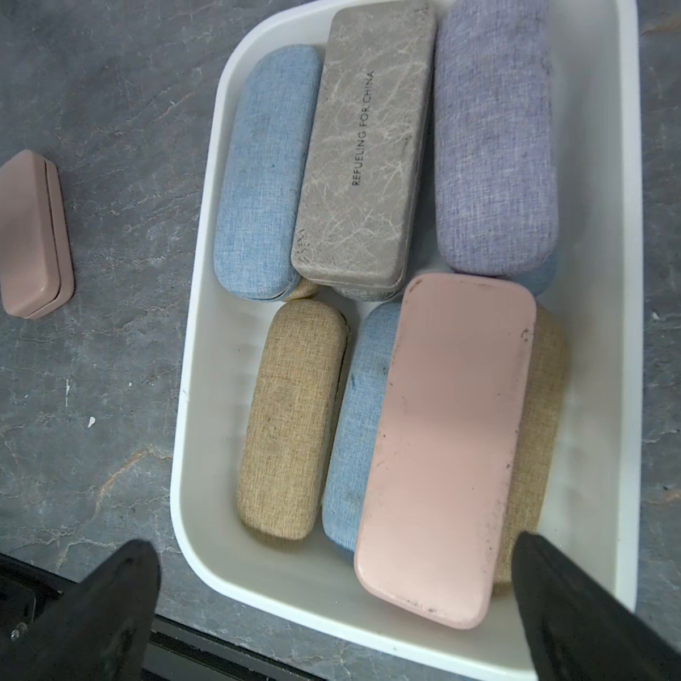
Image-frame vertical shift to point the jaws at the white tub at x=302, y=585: down
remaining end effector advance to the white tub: 8 cm
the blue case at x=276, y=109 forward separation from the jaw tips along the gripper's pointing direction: 22 cm
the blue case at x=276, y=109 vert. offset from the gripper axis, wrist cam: up by 10 cm
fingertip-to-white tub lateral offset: left by 2 cm
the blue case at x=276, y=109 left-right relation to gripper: left
